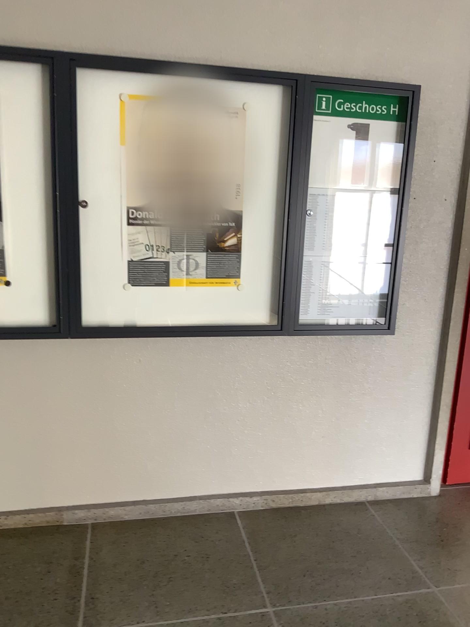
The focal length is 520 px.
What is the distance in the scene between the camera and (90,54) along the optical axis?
202 centimetres

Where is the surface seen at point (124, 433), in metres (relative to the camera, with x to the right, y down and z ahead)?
(-0.51, 0.56, 2.40)

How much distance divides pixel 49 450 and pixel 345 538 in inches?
54.7

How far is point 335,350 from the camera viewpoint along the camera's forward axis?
2.54m

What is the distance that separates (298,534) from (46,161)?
194 cm

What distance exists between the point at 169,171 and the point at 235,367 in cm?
93

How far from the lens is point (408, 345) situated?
8.57ft

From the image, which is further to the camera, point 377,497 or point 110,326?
point 377,497

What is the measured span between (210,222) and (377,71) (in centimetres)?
99

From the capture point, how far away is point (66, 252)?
2.14 metres

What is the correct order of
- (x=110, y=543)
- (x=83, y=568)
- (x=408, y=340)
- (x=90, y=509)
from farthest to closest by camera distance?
(x=408, y=340), (x=90, y=509), (x=110, y=543), (x=83, y=568)

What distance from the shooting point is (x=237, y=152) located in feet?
7.35

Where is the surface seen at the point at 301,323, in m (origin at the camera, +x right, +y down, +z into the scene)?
(0.30, 0.05, 2.44)

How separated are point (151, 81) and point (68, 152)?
17.5 inches

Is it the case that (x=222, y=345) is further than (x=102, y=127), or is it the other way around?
(x=222, y=345)

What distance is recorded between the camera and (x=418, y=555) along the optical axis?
2.26 m

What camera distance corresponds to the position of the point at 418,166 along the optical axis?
2418 millimetres

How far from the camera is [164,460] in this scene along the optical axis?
8.09 feet

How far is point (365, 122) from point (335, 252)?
59 cm

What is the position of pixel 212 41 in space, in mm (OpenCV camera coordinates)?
(-94, -1097, 2127)

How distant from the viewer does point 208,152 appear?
2.21 metres

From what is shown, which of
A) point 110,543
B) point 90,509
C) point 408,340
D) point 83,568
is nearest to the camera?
point 83,568

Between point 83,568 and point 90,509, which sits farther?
point 90,509
